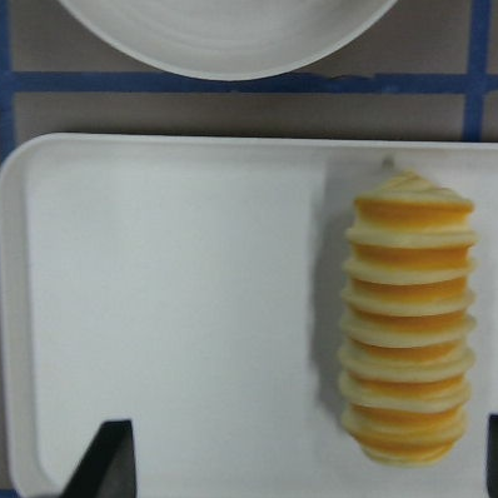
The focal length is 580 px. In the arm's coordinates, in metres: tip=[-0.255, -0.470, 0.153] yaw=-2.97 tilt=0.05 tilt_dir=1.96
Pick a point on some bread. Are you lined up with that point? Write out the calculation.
Bread: pixel (411, 314)
Where the gripper would land: (283, 280)
Error right in the picture ≈ 0.057 m
Error up in the picture ≈ -0.006 m
Picture right, in the arm's axes = (cos(yaw), sin(yaw)) = (cos(-2.97), sin(-2.97)) = (-0.985, -0.171)
Picture up, in the arm's axes = (-sin(yaw), cos(yaw)) = (0.171, -0.985)
Move = error right * picture right + error up * picture up = 0.057 * (-0.985, -0.171) + (-0.006) * (0.171, -0.985) = (-0.057, -0.004) m
Goal = tip + move = (-0.255, -0.470) + (-0.057, -0.004) = (-0.312, -0.474) m
Distance to move = sqrt((-0.057)^2 + (-0.004)^2) = 0.057 m
Lined up (within 0.02 m)? 0.057 >= 0.02, so no
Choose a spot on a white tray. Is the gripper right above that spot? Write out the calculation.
White tray: pixel (175, 320)
Where the gripper would land: (283, 280)
Error right in the picture ≈ -0.060 m
Error up in the picture ≈ -0.022 m
Picture right, in the arm's axes = (cos(yaw), sin(yaw)) = (cos(-2.97), sin(-2.97)) = (-0.985, -0.171)
Picture up, in the arm's axes = (-sin(yaw), cos(yaw)) = (0.171, -0.985)
Move = error right * picture right + error up * picture up = -0.060 * (-0.985, -0.171) + (-0.022) * (0.171, -0.985) = (0.055, 0.032) m
Goal = tip + move = (-0.255, -0.470) + (0.055, 0.032) = (-0.200, -0.438) m
Distance to move = sqrt(0.055^2 + 0.032^2) = 0.064 m
Lined up (within 0.02 m)? 0.064 >= 0.02, so no
